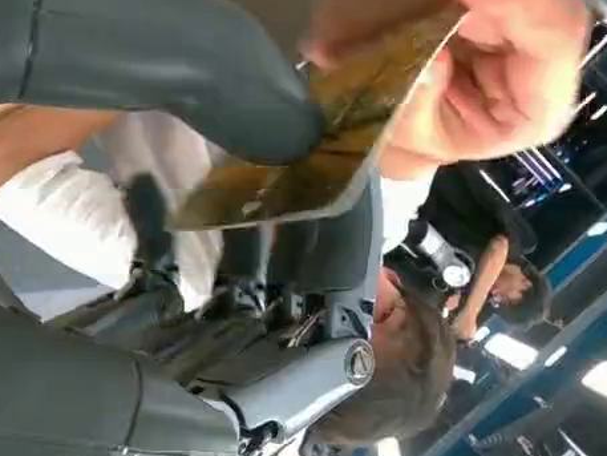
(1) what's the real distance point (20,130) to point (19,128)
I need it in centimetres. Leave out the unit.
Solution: 0.3
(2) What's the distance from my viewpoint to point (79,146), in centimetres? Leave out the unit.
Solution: 62.3
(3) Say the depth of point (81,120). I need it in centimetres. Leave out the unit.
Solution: 61.2
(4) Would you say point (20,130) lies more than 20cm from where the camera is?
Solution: Yes
